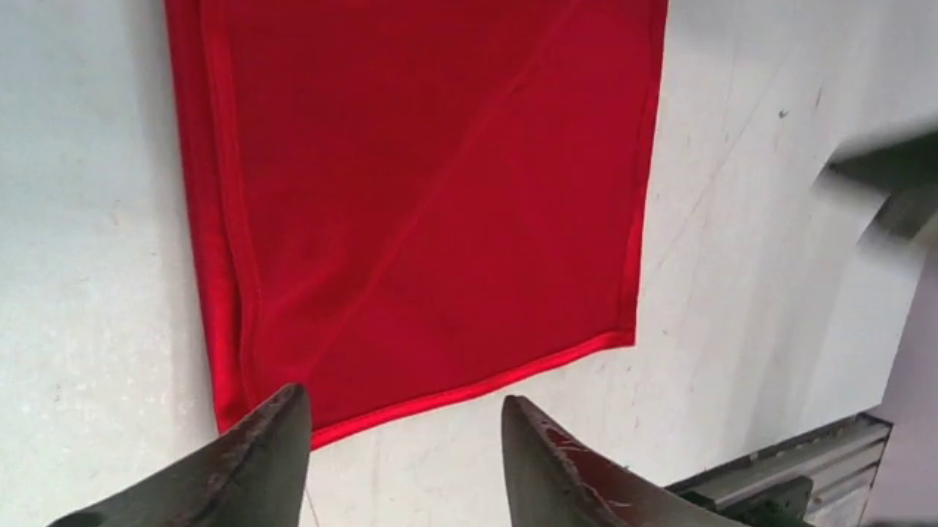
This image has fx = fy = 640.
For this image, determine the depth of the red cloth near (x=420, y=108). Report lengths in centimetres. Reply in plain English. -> The estimated depth of the red cloth near (x=420, y=108) from the camera is 23.3 centimeters.
